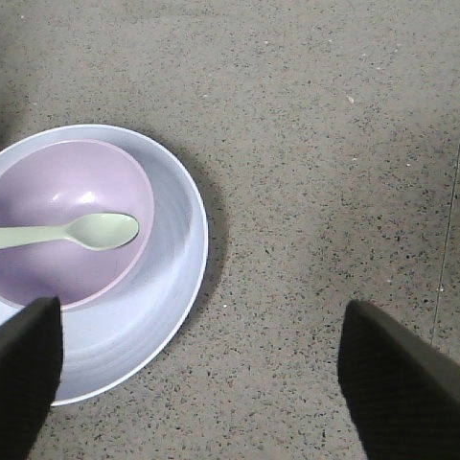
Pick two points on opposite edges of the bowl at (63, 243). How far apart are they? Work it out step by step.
Actual span ≈ 12.9 cm
Edges: (63, 142), (63, 309)
Span in the image = 309 - 142 = 167 px
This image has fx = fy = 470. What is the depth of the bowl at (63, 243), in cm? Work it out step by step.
Depth = focal length × actual span / span in the image = 470 × 12.9 / 167 = 36.3 cm
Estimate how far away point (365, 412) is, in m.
0.105
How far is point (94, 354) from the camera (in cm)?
33.9
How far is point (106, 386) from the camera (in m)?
0.310
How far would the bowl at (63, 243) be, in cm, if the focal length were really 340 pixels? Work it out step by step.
Depth = focal length × actual span / span in the image = 340 × 12.9 / 167 = 26.3 cm
